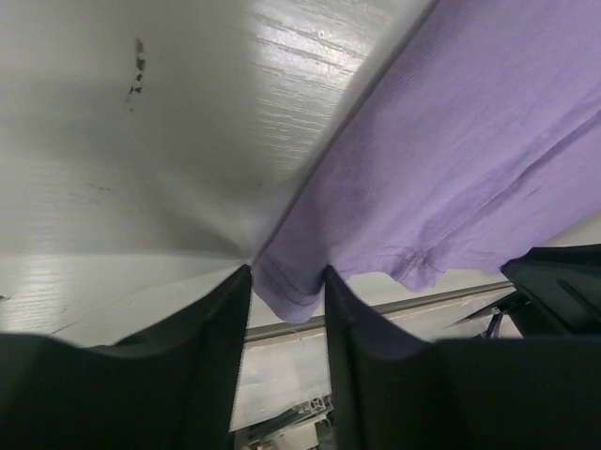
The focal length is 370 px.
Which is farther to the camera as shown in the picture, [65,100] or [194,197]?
[194,197]

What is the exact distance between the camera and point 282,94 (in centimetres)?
9.1

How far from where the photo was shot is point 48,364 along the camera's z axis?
3.7 centimetres

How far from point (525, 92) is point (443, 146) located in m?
0.030

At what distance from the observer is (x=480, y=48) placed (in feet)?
0.317

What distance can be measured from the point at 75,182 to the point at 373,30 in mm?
81

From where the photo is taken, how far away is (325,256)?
0.152 m

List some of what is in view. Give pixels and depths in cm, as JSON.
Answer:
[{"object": "shirt", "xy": [451, 141], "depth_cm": 12.5}]

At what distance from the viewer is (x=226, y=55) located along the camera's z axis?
78 mm

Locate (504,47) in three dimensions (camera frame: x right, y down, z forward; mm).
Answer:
(56, -50, 100)

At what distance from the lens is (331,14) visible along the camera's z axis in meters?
0.078

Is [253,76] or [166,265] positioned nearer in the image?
[253,76]

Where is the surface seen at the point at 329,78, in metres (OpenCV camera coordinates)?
(0.007, -0.038, 0.092)

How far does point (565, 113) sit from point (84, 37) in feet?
0.515

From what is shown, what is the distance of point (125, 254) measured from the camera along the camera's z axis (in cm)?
12.5

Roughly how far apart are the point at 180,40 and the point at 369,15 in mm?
41

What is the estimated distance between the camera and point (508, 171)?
0.161 meters

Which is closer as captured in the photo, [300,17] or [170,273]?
[300,17]
